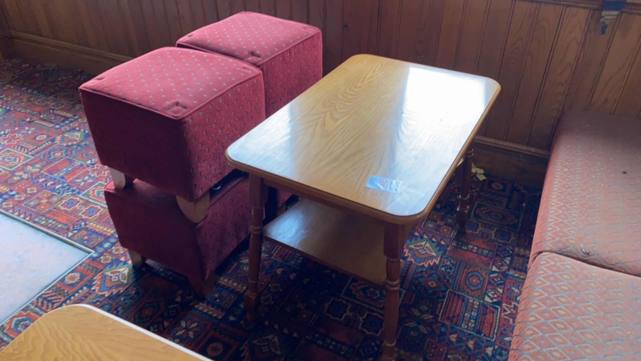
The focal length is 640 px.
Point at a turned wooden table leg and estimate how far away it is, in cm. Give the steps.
Location: (254, 241)
Endpoints: (250, 320), (258, 177)
Apparent size = sqrt((258 - 250)^2 + (320 - 177)^2) = 143 px
Actual size ≈ 41.8 cm
Distance = focal length * actual size / apparent size = 640 * 41.8 / 143 = 187.1 cm
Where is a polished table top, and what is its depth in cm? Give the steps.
Location: (370, 135)
Endpoints: (232, 164), (488, 110)
Apparent size = sqrt((488 - 232)^2 + (164 - 110)^2) = 262 px
Actual size ≈ 72.3 cm
Distance = focal length * actual size / apparent size = 640 * 72.3 / 262 = 176.6 cm
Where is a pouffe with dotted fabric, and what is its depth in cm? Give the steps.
Location: (174, 117)
Endpoints: (90, 130), (263, 101)
Apparent size = sqrt((263 - 90)^2 + (130 - 101)^2) = 175 px
Actual size ≈ 49.7 cm
Distance = focal length * actual size / apparent size = 640 * 49.7 / 175 = 181.8 cm
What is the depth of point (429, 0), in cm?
242.7
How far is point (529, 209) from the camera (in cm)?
243.9
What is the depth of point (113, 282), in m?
2.111
